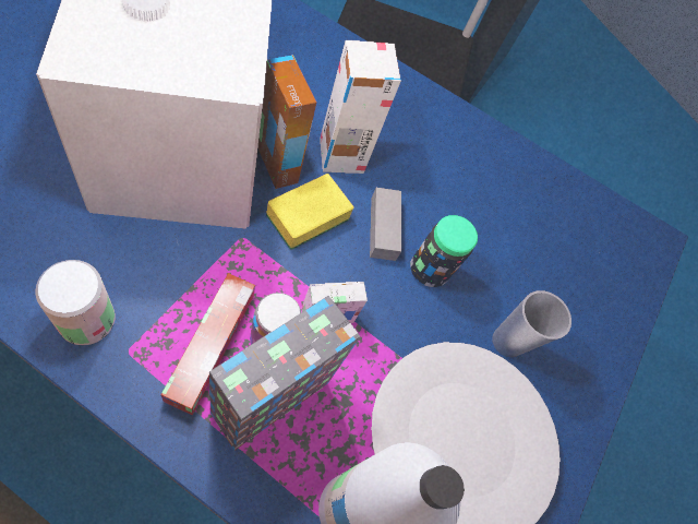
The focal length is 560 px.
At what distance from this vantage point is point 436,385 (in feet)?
2.593

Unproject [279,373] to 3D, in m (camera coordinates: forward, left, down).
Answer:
(0.557, 0.070, 0.112)

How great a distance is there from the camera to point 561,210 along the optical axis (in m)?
0.991

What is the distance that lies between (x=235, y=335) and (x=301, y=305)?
0.348 feet

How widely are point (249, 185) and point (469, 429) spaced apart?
17.52 inches

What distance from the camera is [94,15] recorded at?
618mm

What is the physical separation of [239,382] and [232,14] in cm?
43.4

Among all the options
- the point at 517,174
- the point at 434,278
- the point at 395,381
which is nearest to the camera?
the point at 395,381

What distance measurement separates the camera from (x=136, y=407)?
69.2cm

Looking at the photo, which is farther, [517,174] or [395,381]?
[517,174]

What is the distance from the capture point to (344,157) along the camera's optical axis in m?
0.892

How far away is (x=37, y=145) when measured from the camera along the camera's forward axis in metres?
0.829

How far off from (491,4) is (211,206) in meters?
1.556

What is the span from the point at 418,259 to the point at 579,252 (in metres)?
0.304

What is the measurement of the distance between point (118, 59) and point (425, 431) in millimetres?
596

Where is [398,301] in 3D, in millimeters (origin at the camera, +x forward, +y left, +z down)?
(842, -73, 59)

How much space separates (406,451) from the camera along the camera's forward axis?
19.42 inches

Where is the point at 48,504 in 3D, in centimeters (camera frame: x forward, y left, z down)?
(140.3, 78.4, 63.5)

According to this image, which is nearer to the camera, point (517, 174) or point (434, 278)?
point (434, 278)

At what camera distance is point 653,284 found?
959mm

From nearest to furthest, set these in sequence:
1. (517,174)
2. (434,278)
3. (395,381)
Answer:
(395,381) → (434,278) → (517,174)

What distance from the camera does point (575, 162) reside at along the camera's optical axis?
7.760 feet
